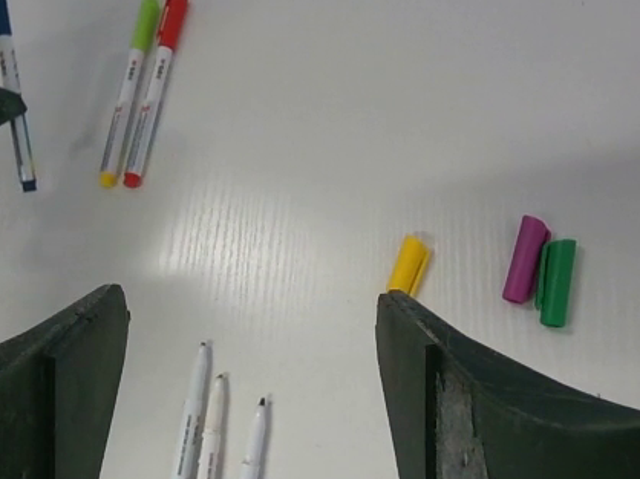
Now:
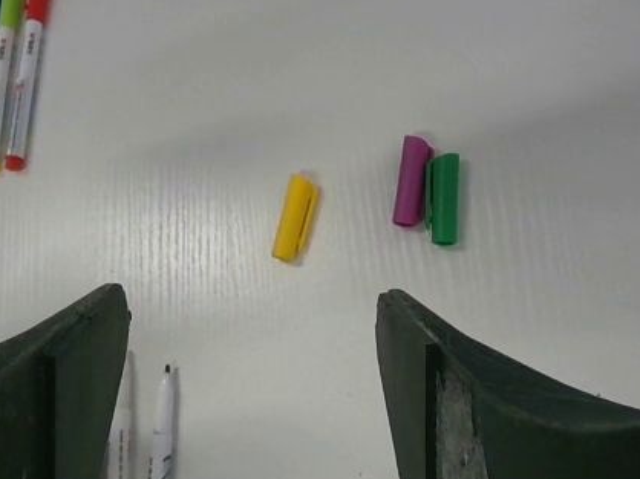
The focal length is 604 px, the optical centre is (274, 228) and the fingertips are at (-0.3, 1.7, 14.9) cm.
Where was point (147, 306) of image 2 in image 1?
[248, 339]
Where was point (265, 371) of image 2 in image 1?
[359, 419]
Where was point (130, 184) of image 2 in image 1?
[243, 216]
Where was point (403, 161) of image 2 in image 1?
[519, 239]
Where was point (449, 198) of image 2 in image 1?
[562, 283]
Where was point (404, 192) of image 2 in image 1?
[518, 269]
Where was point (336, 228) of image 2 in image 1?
[443, 292]
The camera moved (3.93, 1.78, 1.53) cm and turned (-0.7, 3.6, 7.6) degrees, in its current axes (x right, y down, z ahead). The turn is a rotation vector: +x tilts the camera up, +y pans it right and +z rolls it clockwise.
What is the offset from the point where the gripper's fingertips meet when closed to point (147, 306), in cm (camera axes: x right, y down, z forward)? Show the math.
In image 1: (248, 339)
Lens distortion: small
Without the rotation = (248, 339) rotated by (0.7, -3.6, -7.6) degrees = (225, 337)
Disparity in x = 225 - 147 = 78 px
Pixels from centre = 225 - 274 = -49 px
Depth = (focal length × move right - pixels from centre × move ahead) / disparity = (604 × 3.93 - (-49) × 1.53) / 78 = (2373.72 - (-74.97)) / 78 = 2448.69 / 78 = 31.4 cm
Right of the camera = (x - centre x) × depth / focal length = (147 - 274) × 31.4 / 604 = -6.6 cm
Down from the camera = (y - centre y) × depth / focal length = (306 - 228) × 31.4 / 604 = 4.1 cm
Offset = (right, down, depth) - fingertips = (-6.6, 4.1, 31.4) - (-0.3, 1.7, 14.9) = (-6.3, 2.4, 16.5) cm
Would the fingertips close on that exact spot? no
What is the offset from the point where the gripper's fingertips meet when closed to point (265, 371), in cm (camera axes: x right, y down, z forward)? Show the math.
In image 1: (359, 419)
Lens distortion: small
Without the rotation = (359, 419) rotated by (0.7, -3.6, -7.6) degrees = (344, 399)
Disparity in x = 344 - 265 = 79 px
Pixels from centre = 344 - 274 = 70 px
Depth = (focal length × move right - pixels from centre × move ahead) / disparity = (604 × 3.93 - 70 × 1.53) / 79 = (2373.72 - 107.1) / 79 = 2266.62 / 79 = 28.7 cm
Right of the camera = (x - centre x) × depth / focal length = (265 - 274) × 28.7 / 604 = -0.4 cm
Down from the camera = (y - centre y) × depth / focal length = (371 - 228) × 28.7 / 604 = 6.8 cm
Offset = (right, down, depth) - fingertips = (-0.4, 6.8, 28.7) - (-0.3, 1.7, 14.9) = (-0.1, 5.1, 13.8) cm
Would the fingertips close on that exact spot? no
